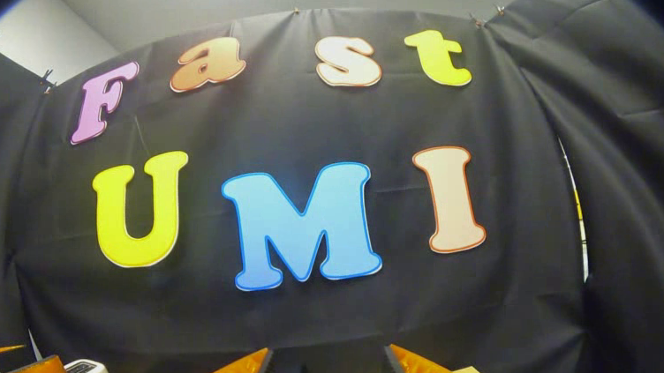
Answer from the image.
I'd like the distance from the camera to point (341, 328). In m, please.
Answer:
0.557
What's the range from the camera to point (211, 48)? In m, please.
Answer:
0.744
Straight-line distance, point (512, 170) to point (330, 66)? In m, please.
Answer:
0.595
what depth is point (330, 66) at
In m, please.
Answer:
0.743
Which one is farther, camera-wise: point (448, 304) or point (512, 170)?
Answer:
point (512, 170)
From this vantage point, how far off is point (462, 366)? In m, please.
Answer:
0.536
Would you say point (479, 348) sits under 0.41 m away from the camera? (Y/N)
Answer:
N
